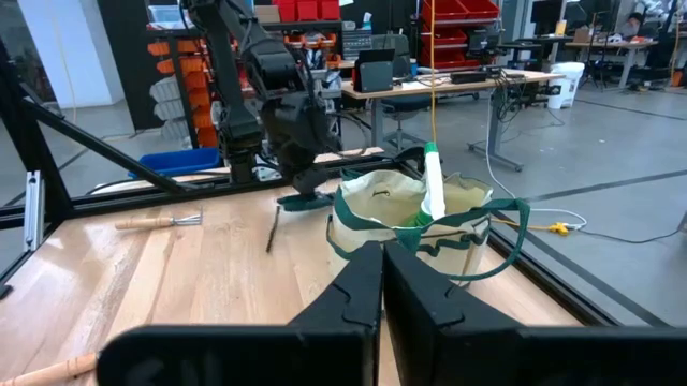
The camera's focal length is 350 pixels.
How far away does the green spray bottle at (x=432, y=184) sit from the point where this was shot in metres? 0.4 m
How do the spot at (x=461, y=113) and the spot at (x=526, y=142) compare, which is closer to the camera? the spot at (x=526, y=142)
What's the extra depth of the spot at (x=205, y=123) beyond the spot at (x=327, y=312) in metres? 2.6 m
Identify the one closer to the camera: the spot at (x=342, y=288) or the spot at (x=649, y=59). the spot at (x=342, y=288)
Estimate, in the real 3D scene, the distance from the green spray bottle at (x=432, y=184) to the spot at (x=146, y=243). Measure in metres. 0.5 m
Find the depth of the spot at (x=146, y=243). Measure in metres. 0.6 m
